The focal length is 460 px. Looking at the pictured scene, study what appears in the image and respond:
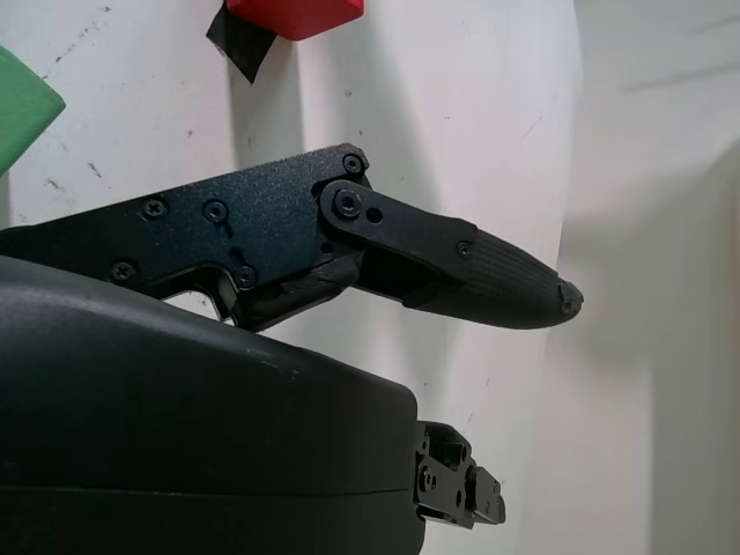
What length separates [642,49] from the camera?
92.3 centimetres

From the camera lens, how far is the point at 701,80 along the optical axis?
2.804ft

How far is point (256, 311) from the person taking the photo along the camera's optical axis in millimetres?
83

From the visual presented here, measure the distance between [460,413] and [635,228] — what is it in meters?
0.570

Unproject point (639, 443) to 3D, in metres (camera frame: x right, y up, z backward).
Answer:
(0.399, -0.253, -0.691)

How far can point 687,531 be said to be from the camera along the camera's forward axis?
635 millimetres

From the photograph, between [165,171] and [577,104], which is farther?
[577,104]

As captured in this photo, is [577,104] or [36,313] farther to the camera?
[577,104]

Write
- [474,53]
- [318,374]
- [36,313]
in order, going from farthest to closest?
[474,53] > [318,374] > [36,313]

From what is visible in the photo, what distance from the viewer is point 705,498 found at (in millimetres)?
638

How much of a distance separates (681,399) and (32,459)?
82.9cm

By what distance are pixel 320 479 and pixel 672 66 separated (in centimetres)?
109.8

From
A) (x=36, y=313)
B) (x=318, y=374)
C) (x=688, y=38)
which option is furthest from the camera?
(x=688, y=38)

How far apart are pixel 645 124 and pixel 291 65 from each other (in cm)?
85.0

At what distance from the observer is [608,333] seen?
0.762 meters

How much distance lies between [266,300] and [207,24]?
18.1 centimetres

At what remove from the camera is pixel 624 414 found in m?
0.712

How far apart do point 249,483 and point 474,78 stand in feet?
1.473

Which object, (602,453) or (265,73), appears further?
(602,453)

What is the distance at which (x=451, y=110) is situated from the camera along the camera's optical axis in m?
0.402

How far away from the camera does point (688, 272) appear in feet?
2.441

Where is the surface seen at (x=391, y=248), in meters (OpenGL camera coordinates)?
(0.002, 0.006, -0.090)

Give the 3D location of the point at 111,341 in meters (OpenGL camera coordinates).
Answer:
(-0.031, -0.007, -0.052)
